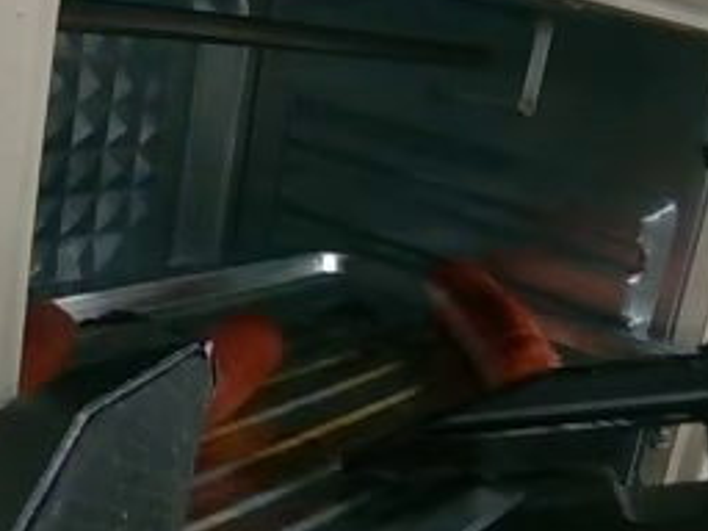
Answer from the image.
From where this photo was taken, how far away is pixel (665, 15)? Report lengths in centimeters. 22.8
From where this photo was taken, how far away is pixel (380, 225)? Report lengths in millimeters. 455
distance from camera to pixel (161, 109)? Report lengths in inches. 16.3
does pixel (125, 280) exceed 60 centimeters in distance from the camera No
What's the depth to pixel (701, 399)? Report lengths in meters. 0.208
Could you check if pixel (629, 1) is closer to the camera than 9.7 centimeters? No
